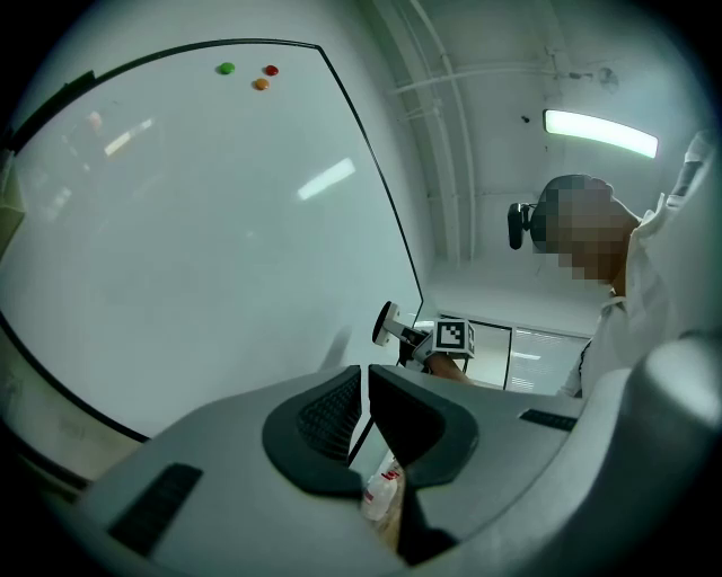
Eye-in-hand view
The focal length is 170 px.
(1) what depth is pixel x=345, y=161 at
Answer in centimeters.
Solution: 39.6
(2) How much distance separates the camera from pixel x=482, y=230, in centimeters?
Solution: 212.7
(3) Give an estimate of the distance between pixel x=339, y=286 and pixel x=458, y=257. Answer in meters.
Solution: 2.567
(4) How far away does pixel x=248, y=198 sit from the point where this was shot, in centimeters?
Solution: 23.6
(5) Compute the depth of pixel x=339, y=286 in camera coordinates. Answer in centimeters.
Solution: 43.2
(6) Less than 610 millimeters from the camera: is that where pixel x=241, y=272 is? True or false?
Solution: True.
